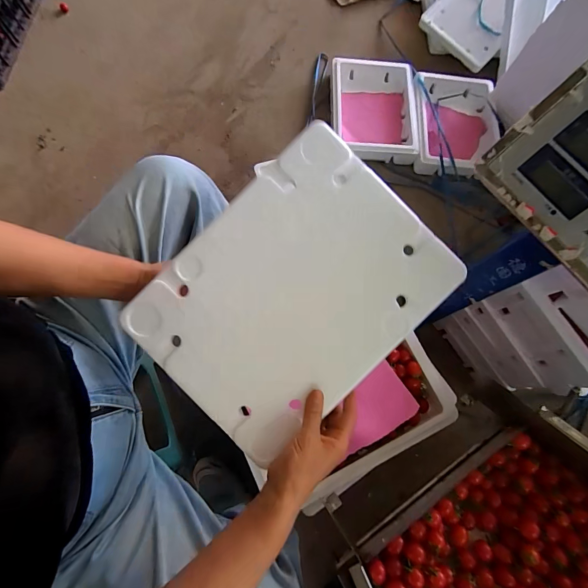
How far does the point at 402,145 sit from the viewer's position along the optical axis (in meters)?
1.017

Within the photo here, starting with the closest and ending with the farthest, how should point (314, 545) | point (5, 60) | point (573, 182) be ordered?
point (573, 182) → point (314, 545) → point (5, 60)

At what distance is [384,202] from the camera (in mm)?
402

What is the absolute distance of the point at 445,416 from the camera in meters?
0.543

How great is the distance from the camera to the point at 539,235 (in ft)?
1.110

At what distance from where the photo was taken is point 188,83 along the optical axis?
108.6 centimetres

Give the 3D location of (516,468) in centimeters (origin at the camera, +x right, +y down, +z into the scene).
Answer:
(31.7, 24.9, 46.5)

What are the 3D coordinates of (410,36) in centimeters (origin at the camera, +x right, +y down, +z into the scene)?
(41.1, -90.0, 119.3)

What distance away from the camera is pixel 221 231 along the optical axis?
1.347ft

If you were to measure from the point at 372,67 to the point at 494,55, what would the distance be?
405 mm

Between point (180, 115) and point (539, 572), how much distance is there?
1273 mm

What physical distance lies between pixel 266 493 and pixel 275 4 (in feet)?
4.926

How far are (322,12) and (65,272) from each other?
133.7 centimetres

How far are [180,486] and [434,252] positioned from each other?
468mm

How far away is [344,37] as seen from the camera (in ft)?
3.817

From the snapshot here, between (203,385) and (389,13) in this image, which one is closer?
(203,385)

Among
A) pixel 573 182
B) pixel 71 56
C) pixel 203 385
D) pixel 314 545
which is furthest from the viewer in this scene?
pixel 71 56

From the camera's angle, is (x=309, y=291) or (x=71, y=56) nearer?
(x=309, y=291)

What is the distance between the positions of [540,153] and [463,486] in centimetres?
41.6

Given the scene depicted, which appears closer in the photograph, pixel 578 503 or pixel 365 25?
pixel 578 503

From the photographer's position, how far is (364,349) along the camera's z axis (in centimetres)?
39.1

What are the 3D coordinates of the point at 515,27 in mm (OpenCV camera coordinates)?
(695, -834, 1064)

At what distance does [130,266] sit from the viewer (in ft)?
1.428
